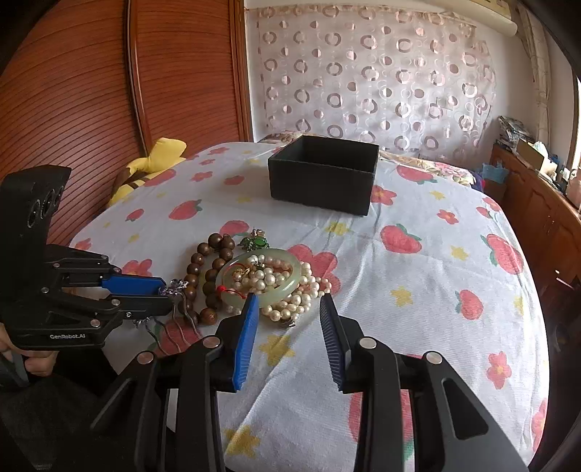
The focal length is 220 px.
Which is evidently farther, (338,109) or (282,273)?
(338,109)

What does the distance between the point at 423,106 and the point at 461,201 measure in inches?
71.51

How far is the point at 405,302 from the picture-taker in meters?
0.162

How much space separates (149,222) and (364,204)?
28.3 cm

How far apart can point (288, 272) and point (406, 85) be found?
207.6 cm

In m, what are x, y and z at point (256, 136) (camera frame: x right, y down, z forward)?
(-0.371, -1.208, 2.271)

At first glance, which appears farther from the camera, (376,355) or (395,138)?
(395,138)

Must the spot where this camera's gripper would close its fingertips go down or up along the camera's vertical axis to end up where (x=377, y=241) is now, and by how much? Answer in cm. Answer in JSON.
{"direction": "up", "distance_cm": 4.0}

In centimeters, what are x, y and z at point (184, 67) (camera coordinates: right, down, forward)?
(-49.7, -83.9, 71.8)

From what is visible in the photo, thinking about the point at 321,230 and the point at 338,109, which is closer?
the point at 321,230

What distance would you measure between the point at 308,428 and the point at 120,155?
0.998 meters

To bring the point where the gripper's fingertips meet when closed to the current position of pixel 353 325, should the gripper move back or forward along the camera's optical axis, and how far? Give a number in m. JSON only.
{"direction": "back", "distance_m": 0.038}

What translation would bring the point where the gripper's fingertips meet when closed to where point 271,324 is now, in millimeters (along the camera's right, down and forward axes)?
(-14, 23, 28)

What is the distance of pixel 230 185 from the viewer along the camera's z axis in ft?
1.095

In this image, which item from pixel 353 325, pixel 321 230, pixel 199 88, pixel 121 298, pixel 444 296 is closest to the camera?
pixel 353 325

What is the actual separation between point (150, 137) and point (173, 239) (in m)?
0.794

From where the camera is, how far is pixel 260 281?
0.527 feet

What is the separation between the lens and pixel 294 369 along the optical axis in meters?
0.130

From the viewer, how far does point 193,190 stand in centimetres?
33.0

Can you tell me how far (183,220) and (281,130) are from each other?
2194 mm

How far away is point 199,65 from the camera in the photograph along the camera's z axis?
785 millimetres

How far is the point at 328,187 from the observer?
0.249m

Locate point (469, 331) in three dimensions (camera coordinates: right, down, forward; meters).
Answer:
(0.150, 0.073, 0.131)

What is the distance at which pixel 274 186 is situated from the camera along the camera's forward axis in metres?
0.277

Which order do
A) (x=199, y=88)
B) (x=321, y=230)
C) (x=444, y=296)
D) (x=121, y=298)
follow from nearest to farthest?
1. (x=121, y=298)
2. (x=444, y=296)
3. (x=321, y=230)
4. (x=199, y=88)

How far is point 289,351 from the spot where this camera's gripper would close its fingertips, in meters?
0.038

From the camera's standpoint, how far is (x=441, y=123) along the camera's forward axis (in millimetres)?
1415
